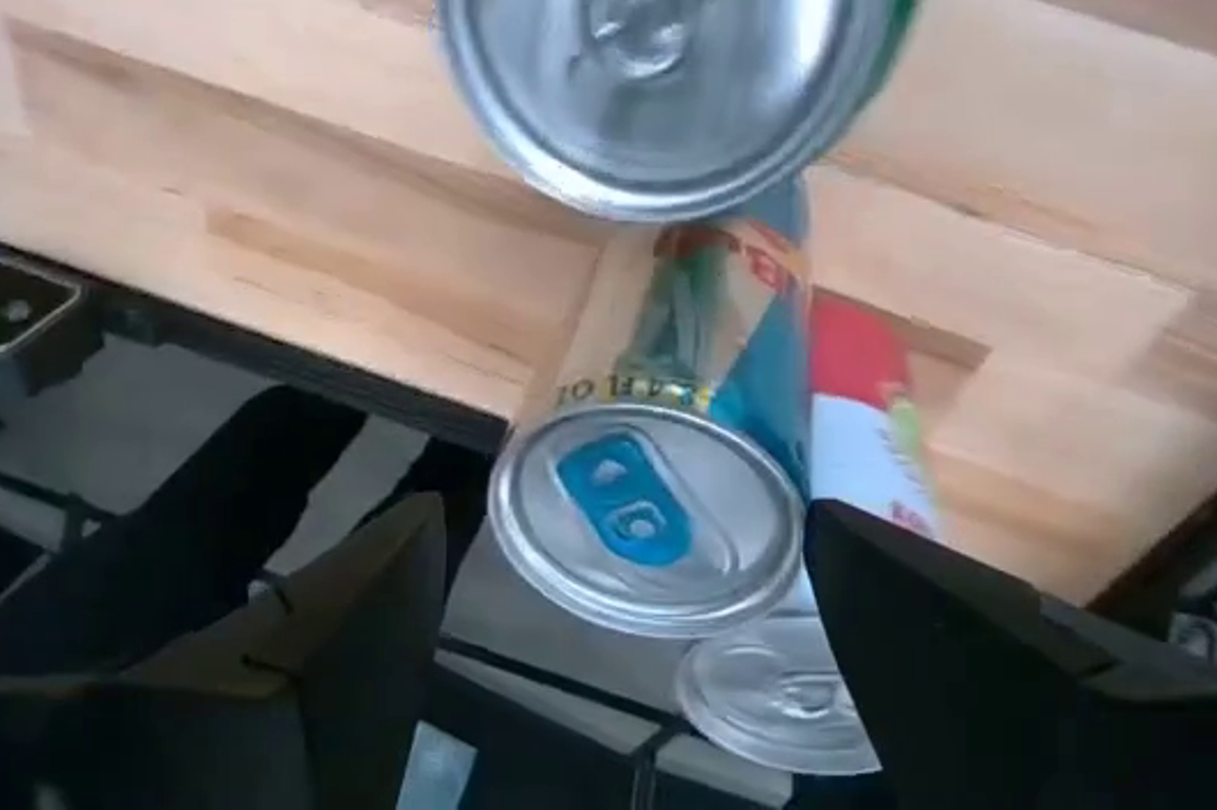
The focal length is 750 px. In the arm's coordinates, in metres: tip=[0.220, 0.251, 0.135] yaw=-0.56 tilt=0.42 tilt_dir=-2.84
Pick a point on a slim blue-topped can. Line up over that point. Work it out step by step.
Slim blue-topped can: at (647, 523)
Where the gripper would land: (659, 479)
Gap right in the picture ≈ -0.001 m
Gap up in the picture ≈ -0.009 m
Picture right, in the arm's axes = (cos(yaw), sin(yaw)) = (cos(-0.56), sin(-0.56)) = (0.847, -0.531)
Picture up, in the arm's axes = (-sin(yaw), cos(yaw)) = (0.531, 0.847)
Move = gap right × picture right + gap up × picture up = -0.001 × (0.847, -0.531) + (-0.009) × (0.531, 0.847) = (-0.006, -0.007) m
Goal = tip + move = (0.220, 0.251) + (-0.006, -0.007) = (0.214, 0.244) m
Distance to move = √((-0.006)² + (-0.007)²) = 0.009 m
Lined up to begin with (within 0.02 m)? 0.009 < 0.02, so yes
